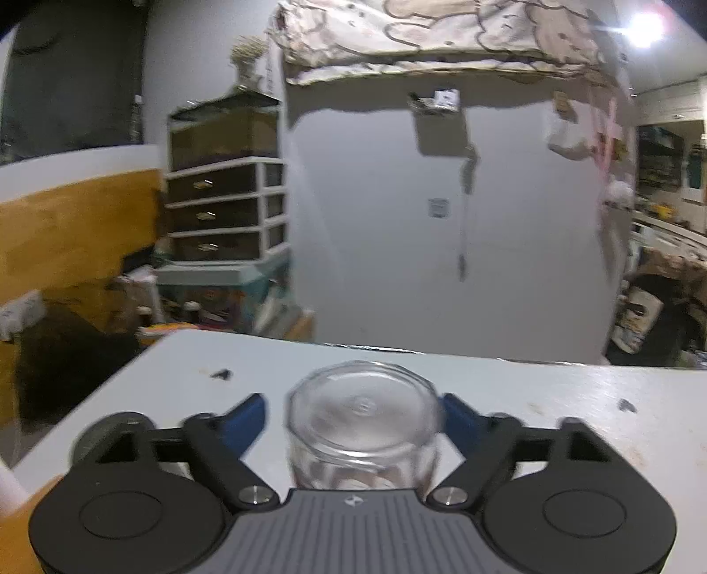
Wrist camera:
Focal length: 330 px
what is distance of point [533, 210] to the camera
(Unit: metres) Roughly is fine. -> 0.80 m
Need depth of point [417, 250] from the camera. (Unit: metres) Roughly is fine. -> 0.94 m
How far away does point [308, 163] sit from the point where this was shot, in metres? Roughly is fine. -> 0.90 m
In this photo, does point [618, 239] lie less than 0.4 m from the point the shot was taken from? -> no
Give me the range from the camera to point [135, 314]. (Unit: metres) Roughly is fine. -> 0.81 m
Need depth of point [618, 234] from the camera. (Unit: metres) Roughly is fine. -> 0.74 m
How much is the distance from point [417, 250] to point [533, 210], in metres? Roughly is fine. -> 0.37 m
